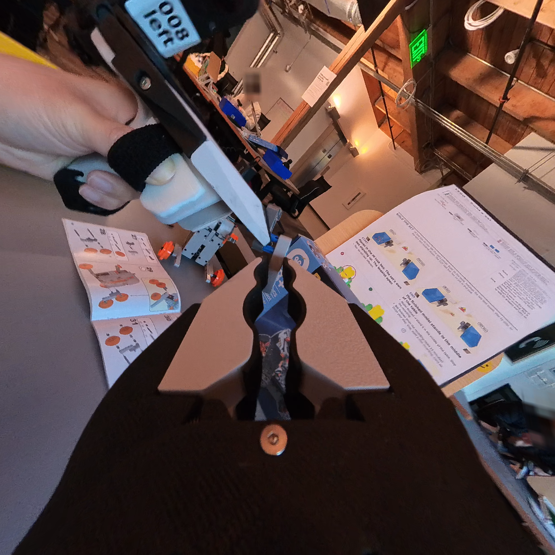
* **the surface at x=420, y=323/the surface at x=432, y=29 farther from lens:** the surface at x=432, y=29
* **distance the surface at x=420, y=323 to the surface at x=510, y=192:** 458 centimetres
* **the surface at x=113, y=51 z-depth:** 12 centimetres
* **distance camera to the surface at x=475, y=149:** 463 centimetres
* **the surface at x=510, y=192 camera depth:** 341 centimetres
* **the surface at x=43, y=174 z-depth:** 16 centimetres
